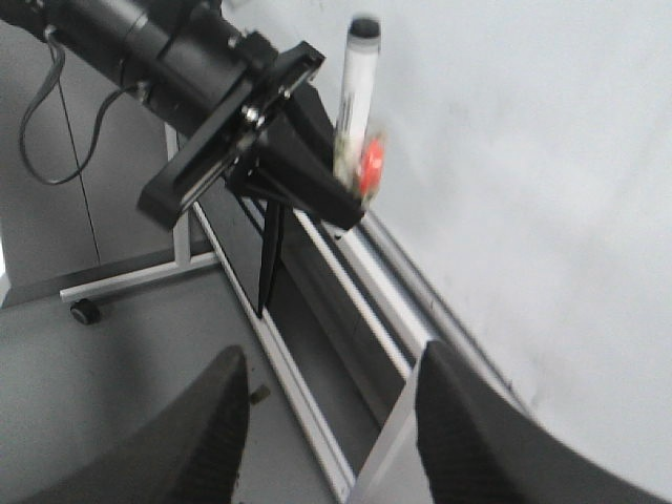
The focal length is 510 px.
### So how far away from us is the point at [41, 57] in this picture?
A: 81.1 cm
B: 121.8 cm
A

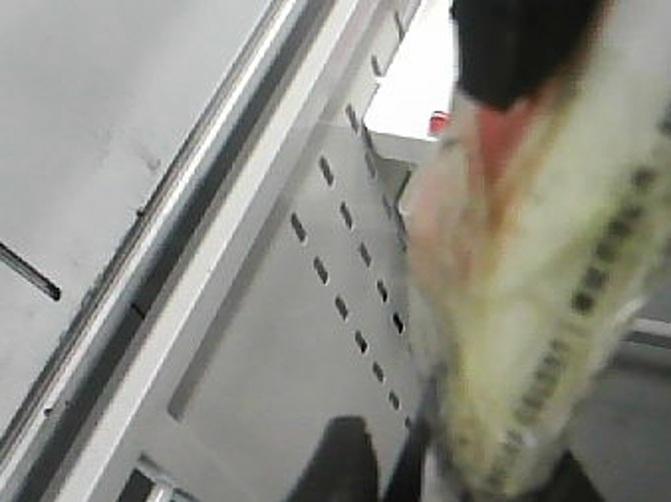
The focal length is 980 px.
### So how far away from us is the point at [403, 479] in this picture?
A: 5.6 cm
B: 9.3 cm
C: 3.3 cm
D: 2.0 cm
B

